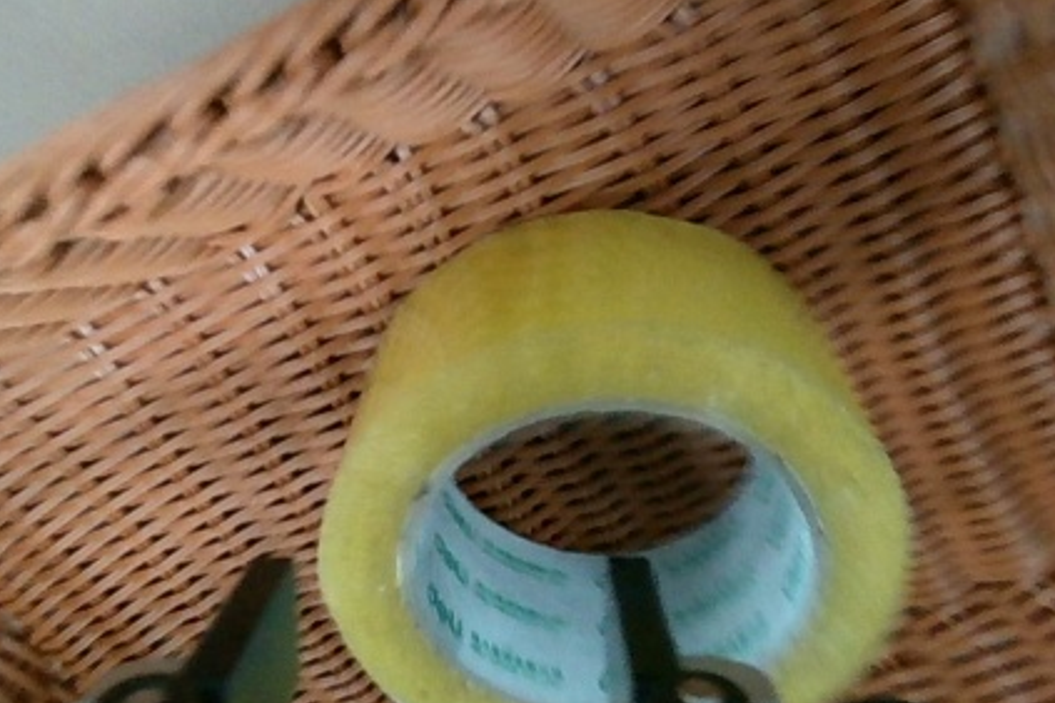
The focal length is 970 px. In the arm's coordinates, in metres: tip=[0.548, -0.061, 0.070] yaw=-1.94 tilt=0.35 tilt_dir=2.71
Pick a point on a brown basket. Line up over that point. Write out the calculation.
Brown basket: at (919, 8)
Where the gripper would land: (456, 521)
Offset right in the image ~ 0.091 m
Offset up in the image ~ 0.086 m
Image right, in the arm's axes = (cos(yaw), sin(yaw)) = (cos(-1.94), sin(-1.94)) = (-0.361, -0.933)
Image up, in the arm's axes = (-sin(yaw), cos(yaw)) = (0.933, -0.361)
Move = offset right * image right + offset up * image up = 0.091 * (-0.361, -0.933) + 0.086 * (0.933, -0.361) = (0.047, -0.116) m
New position = tip + move = (0.548, -0.061) + (0.047, -0.116) = (0.595, -0.177) m
Distance to move = sqrt(0.047**2 + (-0.116)**2) = 0.125 m
Lined up before the move (within 0.02 m)? 0.125 >= 0.02, so no
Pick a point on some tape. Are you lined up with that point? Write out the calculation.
Tape: at (609, 312)
Where the gripper would land: (456, 521)
Offset right in the image ~ 0.028 m
Offset up in the image ~ 0.045 m
Image right, in the arm's axes = (cos(yaw), sin(yaw)) = (cos(-1.94), sin(-1.94)) = (-0.361, -0.933)
Image up, in the arm's axes = (-sin(yaw), cos(yaw)) = (0.933, -0.361)
Move = offset right * image right + offset up * image up = 0.028 * (-0.361, -0.933) + 0.045 * (0.933, -0.361) = (0.032, -0.042) m
New position = tip + move = (0.548, -0.061) + (0.032, -0.042) = (0.580, -0.103) m
Distance to move = sqrt(0.032**2 + (-0.042)**2) = 0.053 m
Lined up (within 0.02 m)? 0.053 >= 0.02, so no
